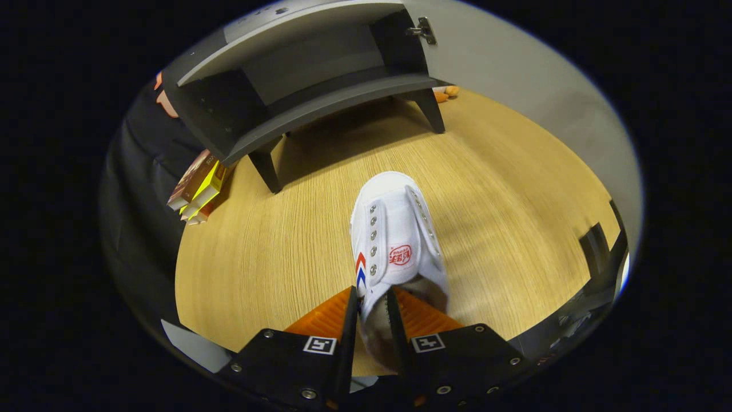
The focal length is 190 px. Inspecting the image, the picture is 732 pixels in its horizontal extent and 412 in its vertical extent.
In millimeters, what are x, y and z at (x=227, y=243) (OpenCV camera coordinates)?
(-291, 70, 296)

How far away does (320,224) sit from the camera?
25.5 centimetres

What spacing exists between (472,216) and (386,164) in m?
0.15

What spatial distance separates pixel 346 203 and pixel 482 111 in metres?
0.39

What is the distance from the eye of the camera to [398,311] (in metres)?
0.10

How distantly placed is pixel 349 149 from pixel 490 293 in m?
0.34

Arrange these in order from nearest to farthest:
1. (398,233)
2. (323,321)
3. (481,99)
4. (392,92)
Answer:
(323,321) → (398,233) → (392,92) → (481,99)

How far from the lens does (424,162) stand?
26.3 cm

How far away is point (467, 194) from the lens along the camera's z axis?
21.8 centimetres

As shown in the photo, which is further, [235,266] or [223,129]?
[235,266]

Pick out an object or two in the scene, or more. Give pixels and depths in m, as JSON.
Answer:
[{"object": "wooden table", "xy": [274, 246], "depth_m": 0.257}, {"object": "grey shoe cabinet", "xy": [297, 86], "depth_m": 0.366}, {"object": "white shoe", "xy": [394, 240], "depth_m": 0.146}]

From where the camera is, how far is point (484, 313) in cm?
14.1

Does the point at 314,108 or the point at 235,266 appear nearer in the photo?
the point at 314,108

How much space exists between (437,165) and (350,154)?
153 mm

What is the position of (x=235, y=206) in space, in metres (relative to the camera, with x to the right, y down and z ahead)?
(-0.307, -0.017, 0.347)

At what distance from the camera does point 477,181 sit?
22.3 cm

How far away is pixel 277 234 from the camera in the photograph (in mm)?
268

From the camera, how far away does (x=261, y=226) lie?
0.941 feet
